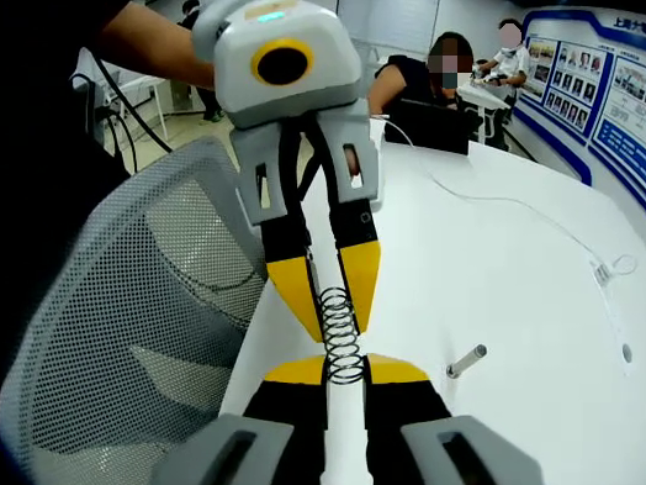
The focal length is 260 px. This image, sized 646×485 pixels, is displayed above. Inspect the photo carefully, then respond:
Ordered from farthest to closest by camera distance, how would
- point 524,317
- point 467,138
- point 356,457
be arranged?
point 467,138
point 524,317
point 356,457

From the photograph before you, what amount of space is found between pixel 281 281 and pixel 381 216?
0.278m

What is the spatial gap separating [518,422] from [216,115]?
353.2cm

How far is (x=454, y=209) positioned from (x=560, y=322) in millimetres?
262

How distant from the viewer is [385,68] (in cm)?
84.3

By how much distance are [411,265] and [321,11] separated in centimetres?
29.1

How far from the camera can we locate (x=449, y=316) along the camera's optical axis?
260 millimetres

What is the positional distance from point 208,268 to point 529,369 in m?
0.381

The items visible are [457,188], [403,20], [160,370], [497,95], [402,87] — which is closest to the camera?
[160,370]

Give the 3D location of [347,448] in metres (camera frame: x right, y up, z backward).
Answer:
(0.015, -0.174, -0.168)

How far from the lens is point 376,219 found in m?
0.374

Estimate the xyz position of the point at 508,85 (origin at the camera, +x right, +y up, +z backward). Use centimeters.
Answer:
(168.3, 145.9, -161.0)

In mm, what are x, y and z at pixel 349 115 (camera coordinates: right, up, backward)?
(14, 71, -133)

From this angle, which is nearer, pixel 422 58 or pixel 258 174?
pixel 258 174

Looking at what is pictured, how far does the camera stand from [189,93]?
9.568ft

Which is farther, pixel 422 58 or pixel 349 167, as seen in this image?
pixel 422 58

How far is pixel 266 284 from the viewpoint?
288 mm

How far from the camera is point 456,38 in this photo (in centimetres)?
67.3

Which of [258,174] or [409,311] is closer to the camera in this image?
[258,174]

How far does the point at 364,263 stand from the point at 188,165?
0.199 metres

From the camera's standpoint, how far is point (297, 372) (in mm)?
86

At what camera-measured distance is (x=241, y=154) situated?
0.138 metres

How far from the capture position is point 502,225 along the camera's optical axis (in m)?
0.377
